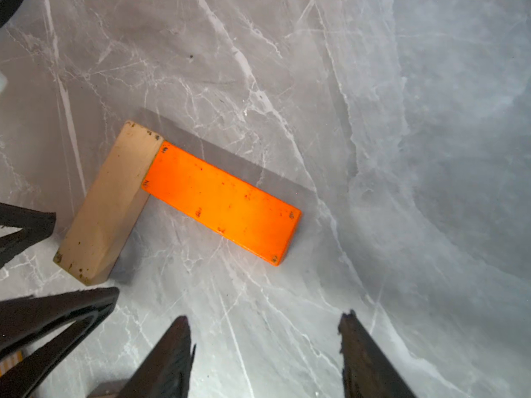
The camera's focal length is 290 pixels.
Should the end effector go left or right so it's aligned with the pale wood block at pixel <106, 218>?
The pale wood block at pixel <106, 218>? left.
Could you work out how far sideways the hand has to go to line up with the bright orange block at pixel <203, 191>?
Something like 3.6 centimeters to the left.
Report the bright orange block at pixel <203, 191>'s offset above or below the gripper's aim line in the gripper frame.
It's 0.8 centimeters up.
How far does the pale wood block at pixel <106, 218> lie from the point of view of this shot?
Somewhere near 16.5 centimeters.
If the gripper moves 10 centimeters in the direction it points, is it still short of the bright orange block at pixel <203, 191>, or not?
no
